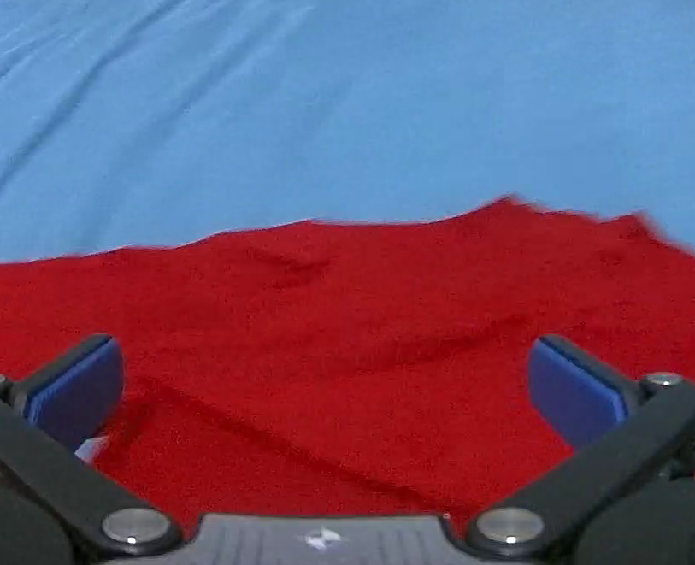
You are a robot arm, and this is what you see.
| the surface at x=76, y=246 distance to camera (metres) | 0.39 |
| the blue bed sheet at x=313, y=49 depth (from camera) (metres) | 0.58 |
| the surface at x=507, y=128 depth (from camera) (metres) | 0.48 |
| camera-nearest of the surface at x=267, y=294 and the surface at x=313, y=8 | surface at x=267, y=294 |
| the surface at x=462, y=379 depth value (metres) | 0.32 |
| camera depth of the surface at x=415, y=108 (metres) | 0.50 |
